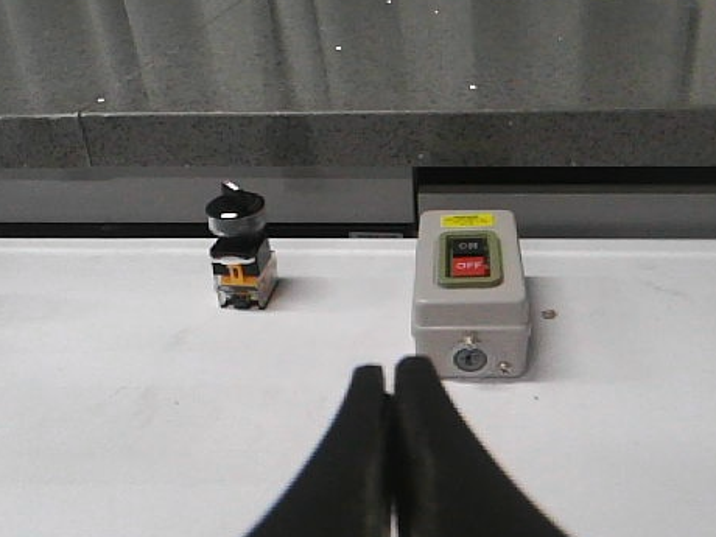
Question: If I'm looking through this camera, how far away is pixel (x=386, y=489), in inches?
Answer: 3.3in or so.

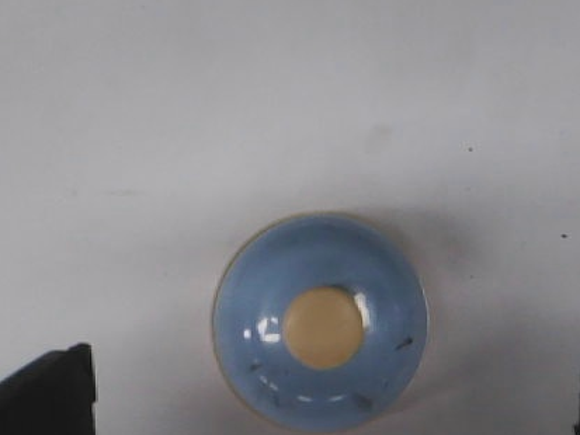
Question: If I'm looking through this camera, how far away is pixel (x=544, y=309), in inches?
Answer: 8.4in or so.

